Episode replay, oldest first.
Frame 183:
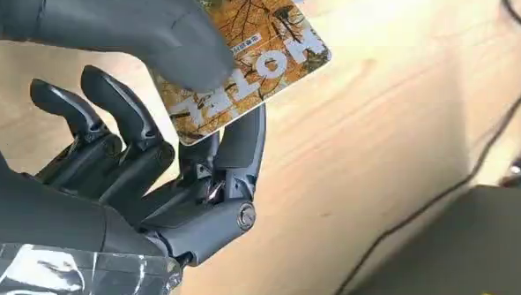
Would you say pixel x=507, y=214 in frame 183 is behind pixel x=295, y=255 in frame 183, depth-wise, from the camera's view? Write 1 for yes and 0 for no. 1
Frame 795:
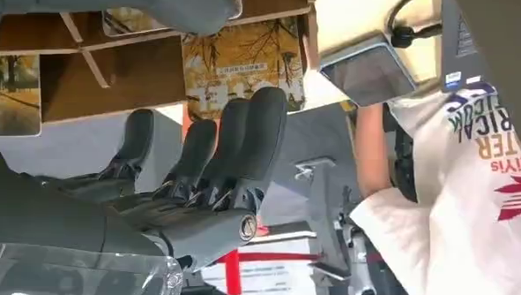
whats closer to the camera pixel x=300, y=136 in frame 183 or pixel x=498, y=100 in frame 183 pixel x=300, y=136 in frame 183
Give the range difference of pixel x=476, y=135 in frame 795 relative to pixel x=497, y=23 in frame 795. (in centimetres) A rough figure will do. 53 centimetres
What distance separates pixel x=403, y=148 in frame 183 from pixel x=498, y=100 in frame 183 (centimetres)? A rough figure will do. 16 centimetres
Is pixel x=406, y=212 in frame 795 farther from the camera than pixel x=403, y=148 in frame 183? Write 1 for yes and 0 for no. 1
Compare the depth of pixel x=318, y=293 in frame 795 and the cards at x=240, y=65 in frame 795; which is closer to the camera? the cards at x=240, y=65 in frame 795
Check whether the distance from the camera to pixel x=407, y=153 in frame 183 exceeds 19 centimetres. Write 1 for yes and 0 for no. 1
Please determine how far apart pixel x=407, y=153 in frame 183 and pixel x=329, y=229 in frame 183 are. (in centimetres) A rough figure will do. 11 centimetres
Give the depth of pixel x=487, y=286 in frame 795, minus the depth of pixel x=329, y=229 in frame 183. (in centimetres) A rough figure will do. 39 centimetres
